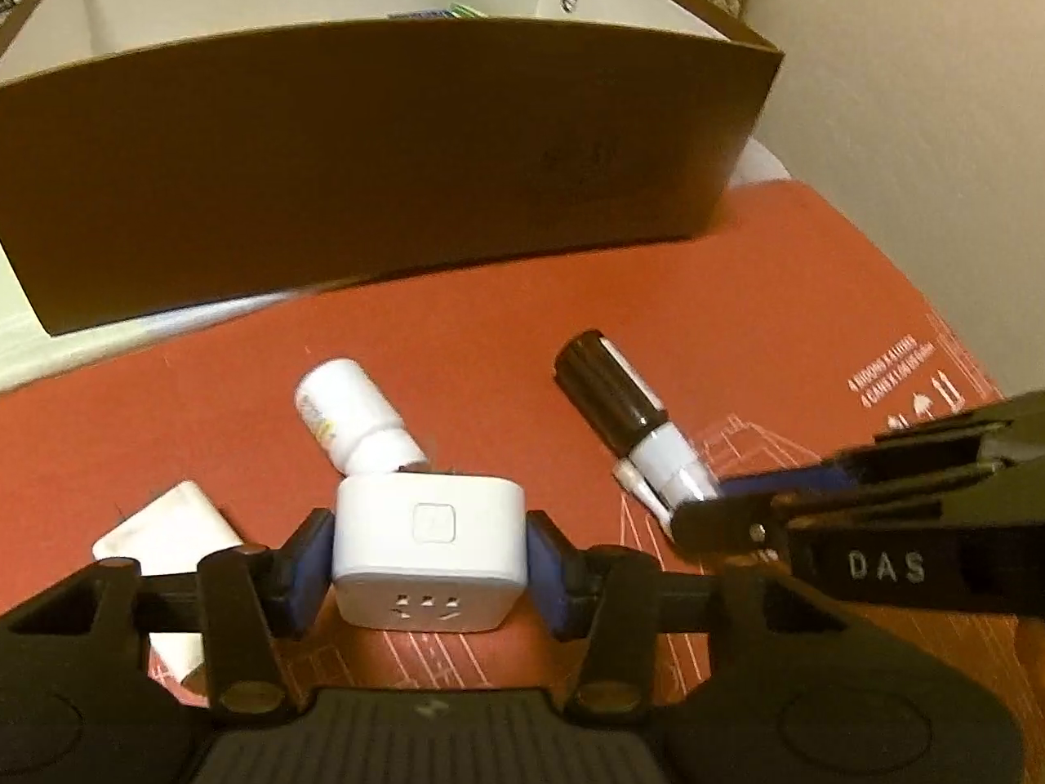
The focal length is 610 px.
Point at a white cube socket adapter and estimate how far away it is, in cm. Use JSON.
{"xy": [428, 550], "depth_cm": 12.3}
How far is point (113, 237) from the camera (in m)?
0.201
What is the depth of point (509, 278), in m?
0.279
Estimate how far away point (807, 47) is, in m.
0.693
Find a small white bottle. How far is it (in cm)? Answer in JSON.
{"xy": [364, 436], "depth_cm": 19.2}
